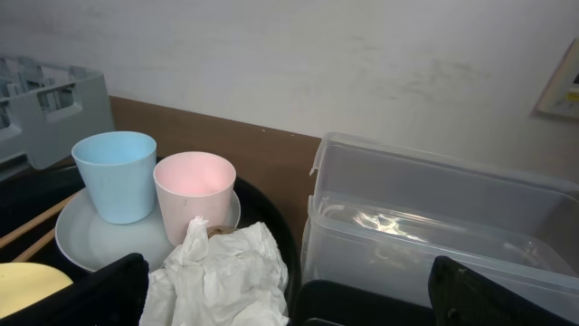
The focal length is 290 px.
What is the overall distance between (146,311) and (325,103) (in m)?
0.485

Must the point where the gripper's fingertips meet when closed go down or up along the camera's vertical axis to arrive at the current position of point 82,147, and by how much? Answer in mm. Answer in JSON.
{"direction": "up", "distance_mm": 51}

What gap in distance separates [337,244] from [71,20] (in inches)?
28.16

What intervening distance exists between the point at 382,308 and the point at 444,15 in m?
0.477

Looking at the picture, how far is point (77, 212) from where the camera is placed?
0.319 m

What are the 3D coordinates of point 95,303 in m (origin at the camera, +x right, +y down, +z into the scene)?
(-0.046, 0.034, 0.070)

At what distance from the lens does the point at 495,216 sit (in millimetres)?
382

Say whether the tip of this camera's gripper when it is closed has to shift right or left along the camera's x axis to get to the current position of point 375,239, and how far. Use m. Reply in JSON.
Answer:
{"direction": "right", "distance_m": 0.066}

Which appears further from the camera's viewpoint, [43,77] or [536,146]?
[536,146]

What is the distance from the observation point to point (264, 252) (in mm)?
278

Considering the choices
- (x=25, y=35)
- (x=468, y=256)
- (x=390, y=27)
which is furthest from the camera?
(x=25, y=35)

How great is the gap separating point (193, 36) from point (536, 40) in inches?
23.85

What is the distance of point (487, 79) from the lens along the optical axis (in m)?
0.520

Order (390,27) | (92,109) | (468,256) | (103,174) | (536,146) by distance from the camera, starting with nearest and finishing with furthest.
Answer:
(468,256) < (103,174) < (92,109) < (390,27) < (536,146)

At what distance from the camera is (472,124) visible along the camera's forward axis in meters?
0.561

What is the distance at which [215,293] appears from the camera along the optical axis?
21.6cm

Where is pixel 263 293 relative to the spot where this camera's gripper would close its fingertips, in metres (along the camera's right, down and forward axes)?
(-0.017, 0.066, 0.129)

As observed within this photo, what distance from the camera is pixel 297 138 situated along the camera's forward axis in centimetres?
61.1

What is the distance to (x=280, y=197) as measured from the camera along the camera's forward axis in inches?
16.74

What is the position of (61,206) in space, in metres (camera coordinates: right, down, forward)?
(-0.258, 0.051, 0.334)

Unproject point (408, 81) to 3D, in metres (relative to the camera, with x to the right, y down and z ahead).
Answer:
(0.227, -0.150, 0.547)

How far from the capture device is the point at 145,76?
638mm

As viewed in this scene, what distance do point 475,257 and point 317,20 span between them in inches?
18.11

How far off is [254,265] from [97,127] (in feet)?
1.317

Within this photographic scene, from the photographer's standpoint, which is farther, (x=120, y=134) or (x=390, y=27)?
(x=390, y=27)

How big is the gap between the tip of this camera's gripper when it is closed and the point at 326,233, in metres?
0.136

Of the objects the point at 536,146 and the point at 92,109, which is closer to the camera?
the point at 92,109
